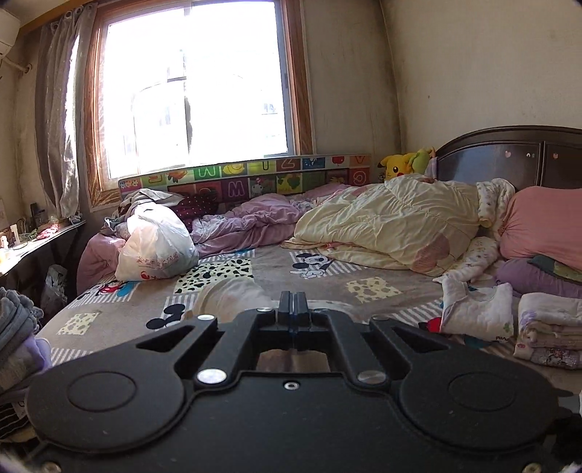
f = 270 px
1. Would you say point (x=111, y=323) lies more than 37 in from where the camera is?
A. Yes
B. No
B. No
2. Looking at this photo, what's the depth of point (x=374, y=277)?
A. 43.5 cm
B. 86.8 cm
B. 86.8 cm
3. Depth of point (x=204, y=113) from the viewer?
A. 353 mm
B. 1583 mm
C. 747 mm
B. 1583 mm
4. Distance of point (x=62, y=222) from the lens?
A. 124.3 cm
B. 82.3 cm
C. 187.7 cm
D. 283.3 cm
A. 124.3 cm
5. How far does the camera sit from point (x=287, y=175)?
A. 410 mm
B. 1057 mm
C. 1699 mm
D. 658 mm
C. 1699 mm
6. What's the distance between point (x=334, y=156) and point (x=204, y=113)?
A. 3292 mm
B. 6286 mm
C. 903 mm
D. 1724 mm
C. 903 mm
